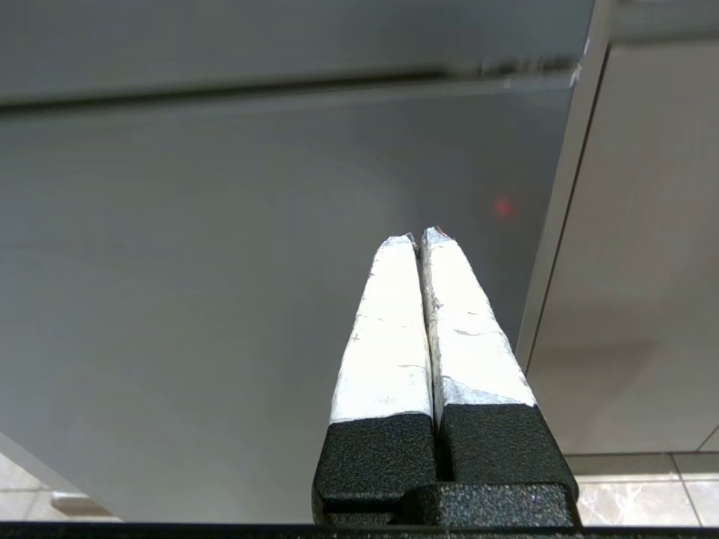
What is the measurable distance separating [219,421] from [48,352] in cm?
16.7

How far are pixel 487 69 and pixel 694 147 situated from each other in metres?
0.24

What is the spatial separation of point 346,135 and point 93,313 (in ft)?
0.79

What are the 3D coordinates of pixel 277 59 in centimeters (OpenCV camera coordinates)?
(-4.2, -10.6, 24.7)

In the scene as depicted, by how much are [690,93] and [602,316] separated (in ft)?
0.84

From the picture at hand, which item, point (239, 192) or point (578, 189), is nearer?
point (239, 192)

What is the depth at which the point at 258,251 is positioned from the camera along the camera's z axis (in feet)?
1.09

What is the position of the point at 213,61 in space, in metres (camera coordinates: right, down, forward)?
(-0.074, -0.105, 0.245)

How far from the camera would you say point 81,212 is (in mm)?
304

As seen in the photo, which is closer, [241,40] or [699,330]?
[241,40]

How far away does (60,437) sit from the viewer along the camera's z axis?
19.45 inches

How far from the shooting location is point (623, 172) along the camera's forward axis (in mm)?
396

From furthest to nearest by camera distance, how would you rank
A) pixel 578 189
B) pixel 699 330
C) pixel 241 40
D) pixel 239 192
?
pixel 699 330
pixel 578 189
pixel 239 192
pixel 241 40

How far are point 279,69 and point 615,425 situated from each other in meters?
0.71

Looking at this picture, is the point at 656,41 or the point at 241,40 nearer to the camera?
the point at 241,40

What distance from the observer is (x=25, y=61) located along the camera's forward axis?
241 mm

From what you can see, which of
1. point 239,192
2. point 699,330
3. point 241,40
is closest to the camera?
point 241,40

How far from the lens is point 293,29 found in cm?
23.7

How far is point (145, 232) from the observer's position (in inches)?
12.48

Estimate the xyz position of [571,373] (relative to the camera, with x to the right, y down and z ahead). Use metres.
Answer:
(0.269, 0.133, 0.608)

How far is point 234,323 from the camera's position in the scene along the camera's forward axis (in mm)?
383

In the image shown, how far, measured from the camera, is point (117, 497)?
0.61 meters

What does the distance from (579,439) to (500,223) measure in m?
0.57
